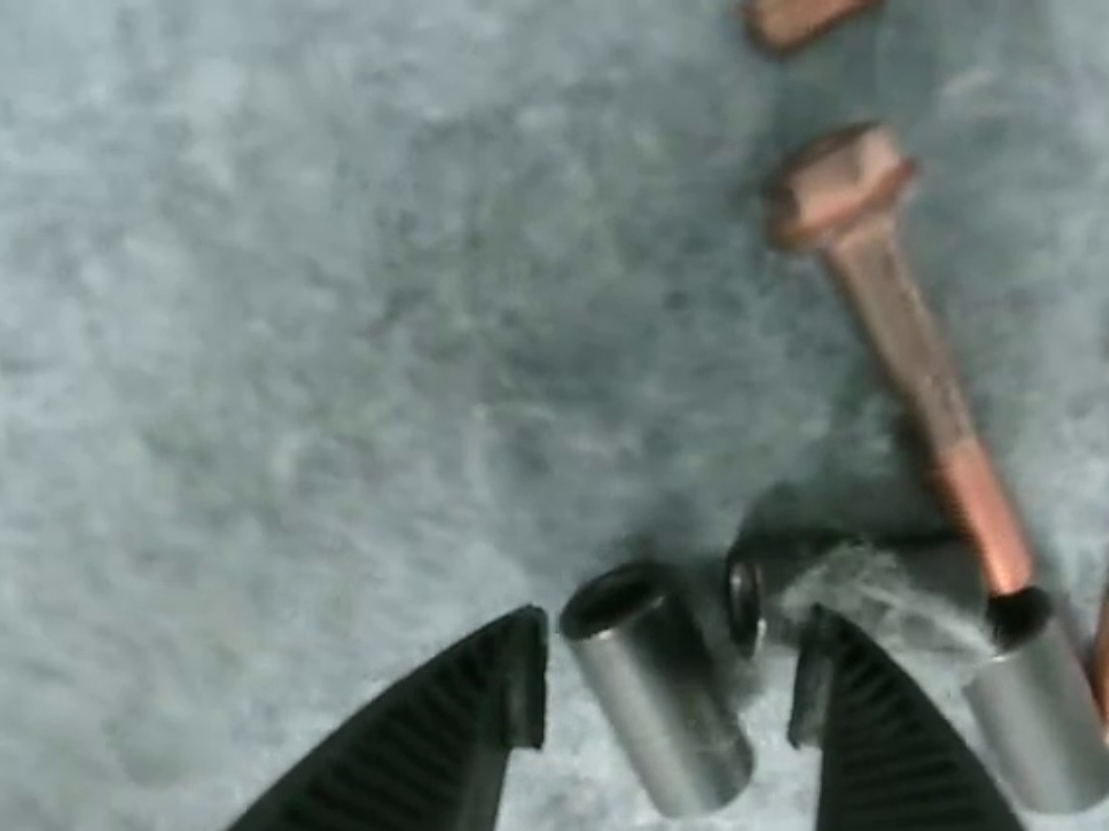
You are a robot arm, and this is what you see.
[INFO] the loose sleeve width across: 1.7cm
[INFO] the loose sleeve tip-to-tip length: 3.9cm
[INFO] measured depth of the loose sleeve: 12.2cm
